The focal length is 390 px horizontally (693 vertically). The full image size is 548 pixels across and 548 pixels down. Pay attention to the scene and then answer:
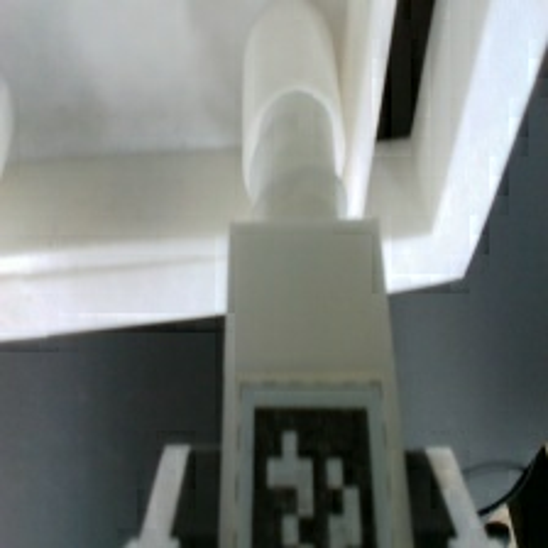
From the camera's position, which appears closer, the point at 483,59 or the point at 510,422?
the point at 483,59

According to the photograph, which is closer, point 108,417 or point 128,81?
point 128,81

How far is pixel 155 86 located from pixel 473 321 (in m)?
0.193

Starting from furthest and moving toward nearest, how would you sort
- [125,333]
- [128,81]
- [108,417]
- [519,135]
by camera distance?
[108,417] > [125,333] > [519,135] > [128,81]

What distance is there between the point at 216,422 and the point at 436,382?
0.151 metres

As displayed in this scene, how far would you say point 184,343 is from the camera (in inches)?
8.72

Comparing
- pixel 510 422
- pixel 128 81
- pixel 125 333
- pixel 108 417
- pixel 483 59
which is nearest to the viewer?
pixel 483 59

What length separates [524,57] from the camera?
4.46 inches

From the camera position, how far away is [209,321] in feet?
0.699

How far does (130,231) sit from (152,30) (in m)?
0.040

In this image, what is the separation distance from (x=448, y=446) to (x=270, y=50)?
10.77 inches

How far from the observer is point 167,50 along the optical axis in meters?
0.134

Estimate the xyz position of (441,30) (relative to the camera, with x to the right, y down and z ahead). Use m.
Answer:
(0.054, -0.044, 0.128)

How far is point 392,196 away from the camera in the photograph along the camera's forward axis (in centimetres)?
15.0

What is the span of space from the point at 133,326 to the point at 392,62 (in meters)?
0.151

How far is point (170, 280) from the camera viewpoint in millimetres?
146

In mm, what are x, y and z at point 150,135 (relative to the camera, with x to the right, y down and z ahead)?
(-49, -29, 148)

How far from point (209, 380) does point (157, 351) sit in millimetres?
34

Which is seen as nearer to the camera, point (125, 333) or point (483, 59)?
point (483, 59)

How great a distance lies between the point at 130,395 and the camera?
0.796ft

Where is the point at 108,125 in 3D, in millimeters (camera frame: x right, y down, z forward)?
(-63, -30, 145)

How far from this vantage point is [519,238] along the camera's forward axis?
200 mm

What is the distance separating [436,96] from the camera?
0.135 meters
